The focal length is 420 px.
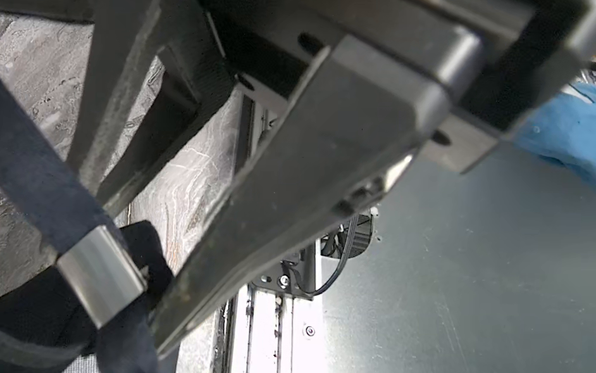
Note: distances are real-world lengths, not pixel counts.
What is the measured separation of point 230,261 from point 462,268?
0.496m

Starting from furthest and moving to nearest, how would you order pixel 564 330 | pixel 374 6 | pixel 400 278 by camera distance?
pixel 564 330
pixel 400 278
pixel 374 6

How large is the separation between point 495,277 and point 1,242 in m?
0.548

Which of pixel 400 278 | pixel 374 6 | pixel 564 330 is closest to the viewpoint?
pixel 374 6

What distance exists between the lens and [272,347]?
441 mm

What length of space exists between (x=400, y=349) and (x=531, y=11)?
0.433m

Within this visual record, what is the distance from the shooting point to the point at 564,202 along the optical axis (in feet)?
2.180

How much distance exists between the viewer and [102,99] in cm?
10.4

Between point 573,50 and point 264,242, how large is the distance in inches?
2.66

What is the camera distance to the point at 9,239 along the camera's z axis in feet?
1.276

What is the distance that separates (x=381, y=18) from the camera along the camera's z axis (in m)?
0.096

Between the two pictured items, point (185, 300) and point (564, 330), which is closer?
point (185, 300)

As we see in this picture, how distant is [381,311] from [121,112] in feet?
1.426

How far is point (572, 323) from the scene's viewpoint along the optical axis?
1.872 feet

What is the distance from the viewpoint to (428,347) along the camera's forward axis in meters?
0.497

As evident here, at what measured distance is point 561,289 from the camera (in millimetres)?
589

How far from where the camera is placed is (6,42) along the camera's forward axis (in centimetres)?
50.8

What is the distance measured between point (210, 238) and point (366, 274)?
42.7cm

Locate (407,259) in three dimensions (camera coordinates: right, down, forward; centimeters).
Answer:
(11.2, 7.6, 54.2)

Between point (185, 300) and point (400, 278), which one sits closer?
point (185, 300)

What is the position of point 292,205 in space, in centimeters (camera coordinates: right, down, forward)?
(-0.2, 0.4, 10.1)

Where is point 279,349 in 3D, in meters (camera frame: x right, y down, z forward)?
(-0.023, 0.151, 0.442)
